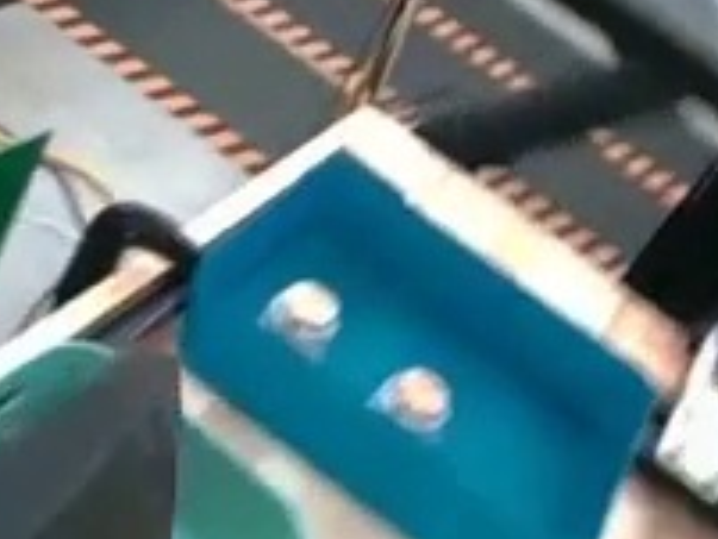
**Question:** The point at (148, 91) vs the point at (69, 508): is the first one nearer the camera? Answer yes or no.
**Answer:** no

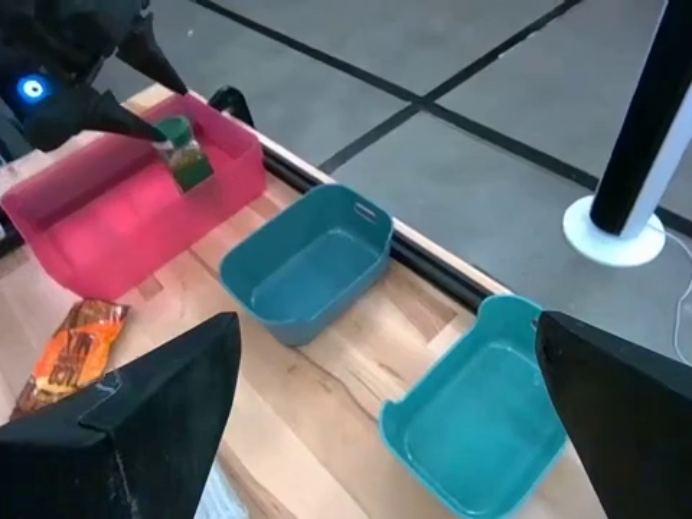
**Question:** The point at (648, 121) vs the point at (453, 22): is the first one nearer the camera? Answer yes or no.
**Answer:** yes

